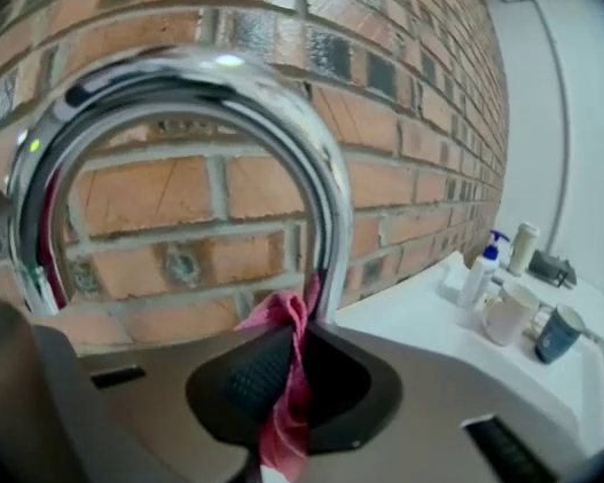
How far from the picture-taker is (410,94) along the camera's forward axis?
0.155m

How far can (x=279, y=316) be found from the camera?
0.101m

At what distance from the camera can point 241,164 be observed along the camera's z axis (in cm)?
11.7

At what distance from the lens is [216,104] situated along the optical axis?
1.40 inches

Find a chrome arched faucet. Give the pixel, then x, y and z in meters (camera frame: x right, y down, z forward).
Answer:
(277, 92), at (-0.007, -0.044, 0.040)

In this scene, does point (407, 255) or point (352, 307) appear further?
point (407, 255)

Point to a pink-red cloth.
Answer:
(280, 416)

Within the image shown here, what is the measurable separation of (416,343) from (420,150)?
11.75 inches

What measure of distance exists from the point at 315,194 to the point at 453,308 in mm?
420

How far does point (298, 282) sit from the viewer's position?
18.7 centimetres

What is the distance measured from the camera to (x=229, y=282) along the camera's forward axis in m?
0.151

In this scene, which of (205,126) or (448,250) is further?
(448,250)

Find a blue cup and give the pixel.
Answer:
(558, 334)

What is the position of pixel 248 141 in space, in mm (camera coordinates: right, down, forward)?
(-40, -74, 113)

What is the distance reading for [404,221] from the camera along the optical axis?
23.4cm

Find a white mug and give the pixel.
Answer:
[507, 314]

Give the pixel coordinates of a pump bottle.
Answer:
(481, 274)

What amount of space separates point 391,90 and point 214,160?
0.203m

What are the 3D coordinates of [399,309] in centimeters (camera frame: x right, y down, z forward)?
(16.8, 11.9, 26.7)

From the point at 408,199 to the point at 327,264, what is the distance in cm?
20.8

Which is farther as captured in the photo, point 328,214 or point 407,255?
point 407,255

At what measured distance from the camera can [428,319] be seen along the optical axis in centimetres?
26.4
